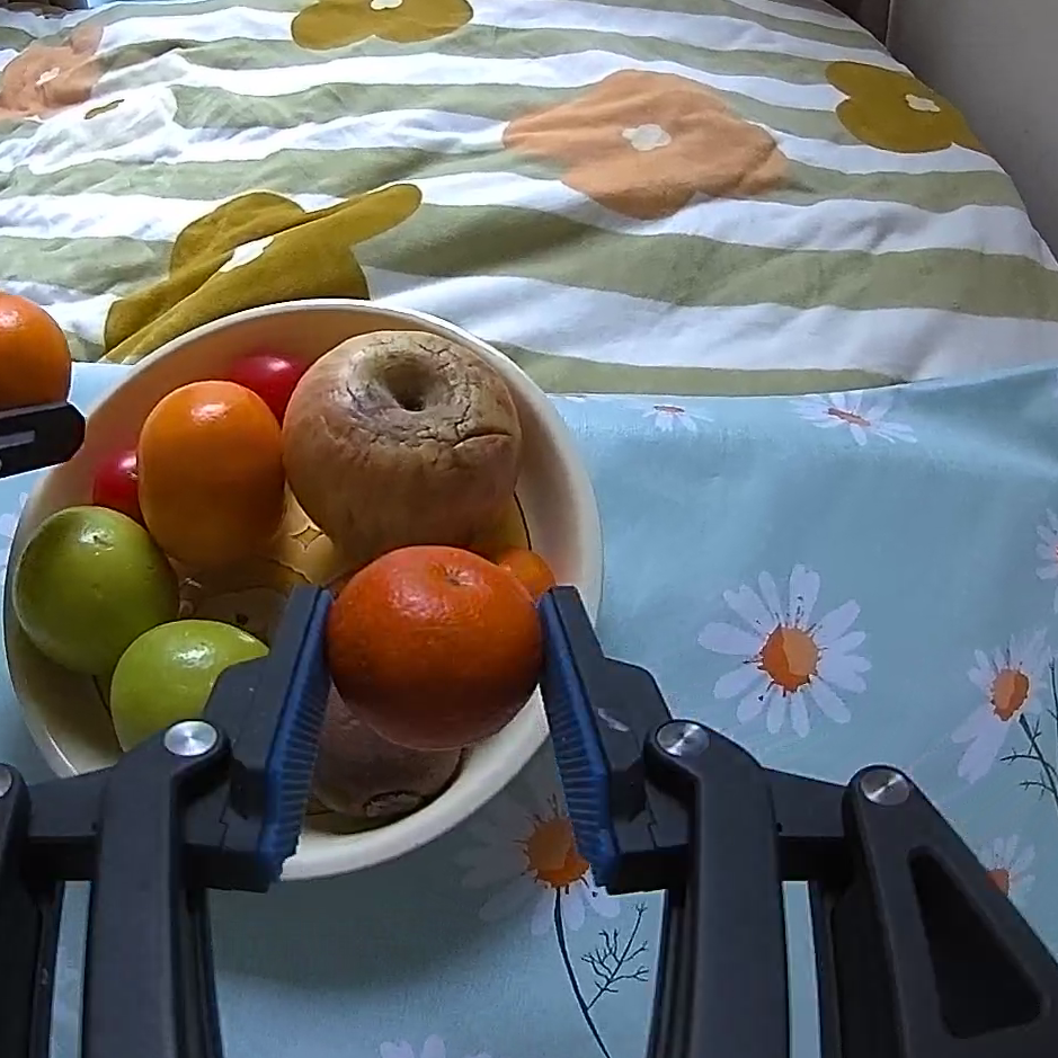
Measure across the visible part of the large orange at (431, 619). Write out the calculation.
Actual span ~ 3.4 cm
Edges: (428, 545), (438, 748)
Span in pixels = sqrt((438 - 428)**2 + (748 - 545)**2) = 203 px
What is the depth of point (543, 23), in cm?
77.8
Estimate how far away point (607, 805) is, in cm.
6.8
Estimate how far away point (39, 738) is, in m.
0.175
